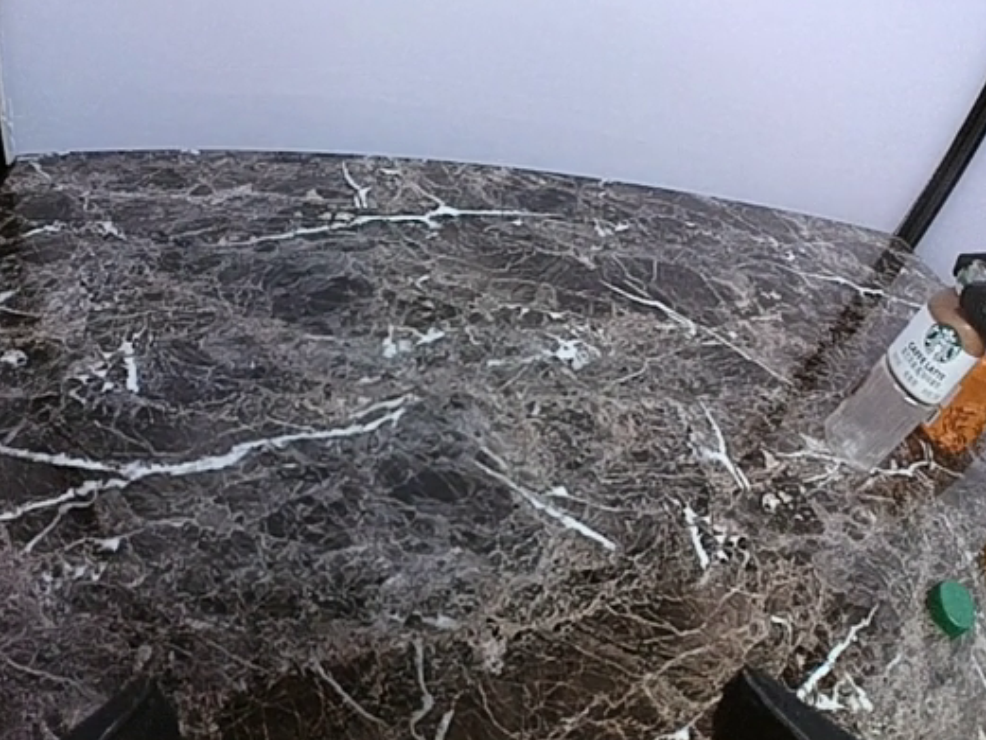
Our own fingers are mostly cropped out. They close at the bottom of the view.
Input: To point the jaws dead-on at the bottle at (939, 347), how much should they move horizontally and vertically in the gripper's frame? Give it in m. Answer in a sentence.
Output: Aligning the claw with the bottle at (939, 347) in gripper coordinates takes 0.302 m to the right and 0.025 m down.
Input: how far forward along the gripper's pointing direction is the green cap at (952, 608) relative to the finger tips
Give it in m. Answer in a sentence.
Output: For the fingertips to be even with the green cap at (952, 608), the arm must advance 0.159 m.
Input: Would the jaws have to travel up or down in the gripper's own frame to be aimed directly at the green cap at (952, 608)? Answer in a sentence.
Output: To aim directly at the green cap at (952, 608), the end effector must shift, in its own frame, down.
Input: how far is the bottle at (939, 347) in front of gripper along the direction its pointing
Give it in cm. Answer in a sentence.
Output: The remaining forward travel before the fingers are even with the bottle at (939, 347) is 23.0 cm.
